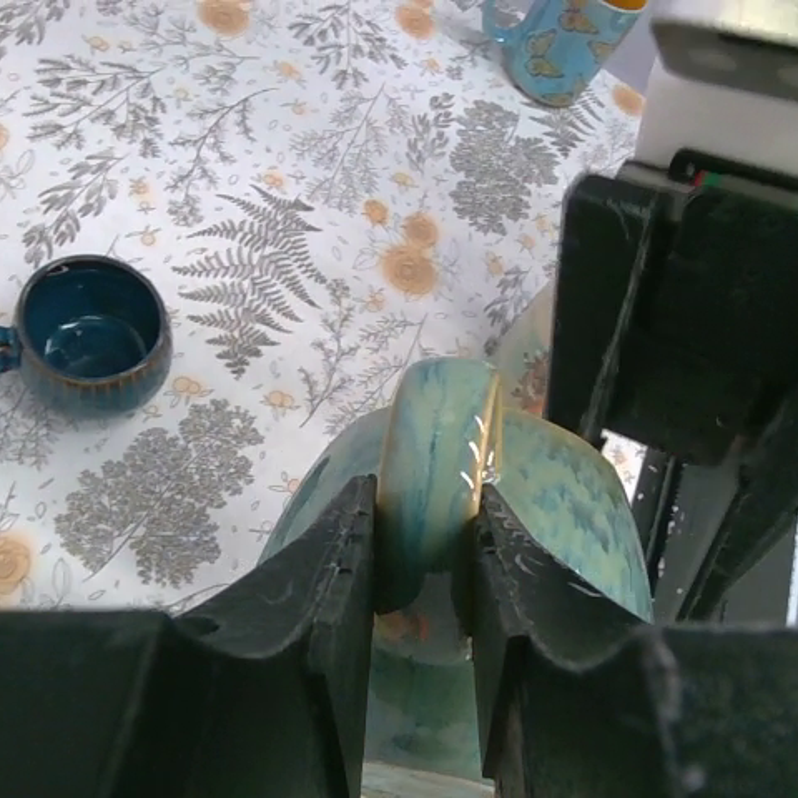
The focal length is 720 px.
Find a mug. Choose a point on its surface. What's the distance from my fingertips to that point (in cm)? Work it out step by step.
Where the fingertips would meet: at (421, 497), depth ~ 14.9 cm
Mug: at (88, 349), depth ~ 43.4 cm
Forward = object depth - fingertip depth = 43.4 - 14.9 = 28.5 cm
Right of the fingertips ~ -20.7 cm
Down from the fingertips ~ -5.3 cm
Total distance = sqrt(forward**2 + right**2 + down**2) = sqrt(28.5**2 + (-20.7)**2 + (-5.3)**2) = 35.6 cm
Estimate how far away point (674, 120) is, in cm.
17.0
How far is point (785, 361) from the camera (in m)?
0.181
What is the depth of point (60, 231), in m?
0.459
